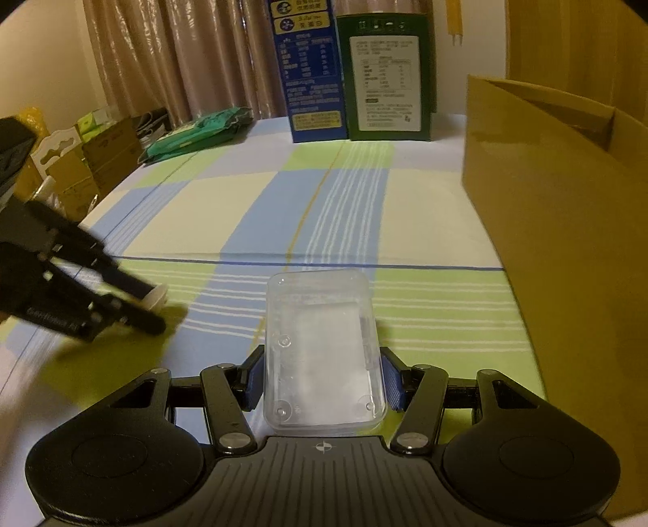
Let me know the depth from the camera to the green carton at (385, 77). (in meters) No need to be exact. 0.35 meters, roughly.
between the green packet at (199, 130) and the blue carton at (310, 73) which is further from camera The more distant is the green packet.
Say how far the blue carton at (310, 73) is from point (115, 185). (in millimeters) About 1023 millimeters.
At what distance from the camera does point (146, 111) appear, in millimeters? Somewhere near 1354 millimeters.
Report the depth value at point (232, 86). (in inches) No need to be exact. The depth is 47 inches.
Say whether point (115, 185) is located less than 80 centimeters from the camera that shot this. no
